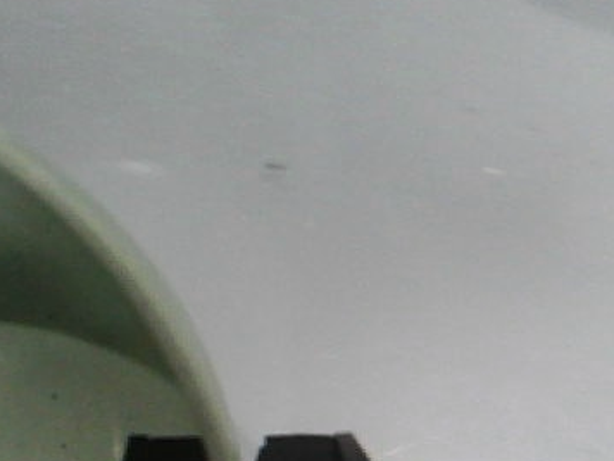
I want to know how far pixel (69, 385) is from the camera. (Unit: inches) Approximately 6 inches.
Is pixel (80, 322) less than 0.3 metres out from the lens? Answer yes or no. Yes.
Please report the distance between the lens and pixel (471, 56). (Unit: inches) Approximately 8 inches.
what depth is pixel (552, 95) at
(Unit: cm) Approximately 19 centimetres.
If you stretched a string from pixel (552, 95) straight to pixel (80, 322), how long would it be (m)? Approximately 0.11 metres.
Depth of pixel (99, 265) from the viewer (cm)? Approximately 19 centimetres.
